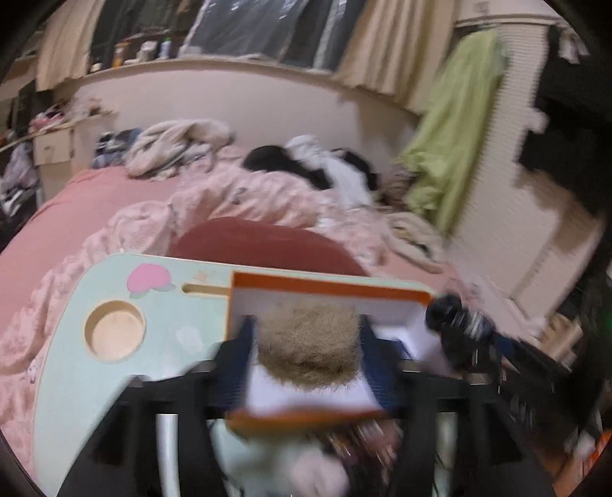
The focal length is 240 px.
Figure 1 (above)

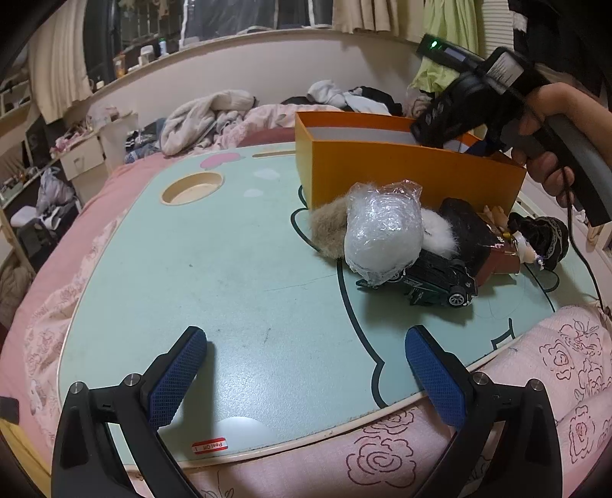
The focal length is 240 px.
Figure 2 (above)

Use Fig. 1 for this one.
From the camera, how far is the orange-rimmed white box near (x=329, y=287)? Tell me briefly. Its depth is about 23.0cm.
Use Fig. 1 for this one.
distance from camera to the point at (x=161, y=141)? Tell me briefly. The camera is 80.3cm from the point at (x=161, y=141).
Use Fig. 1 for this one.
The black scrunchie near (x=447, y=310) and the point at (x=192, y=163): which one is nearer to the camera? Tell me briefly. The black scrunchie near (x=447, y=310) is nearer.
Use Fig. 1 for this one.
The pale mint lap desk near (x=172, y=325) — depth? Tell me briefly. 20.5cm or so.
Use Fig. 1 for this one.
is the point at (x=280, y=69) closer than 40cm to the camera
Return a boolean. false
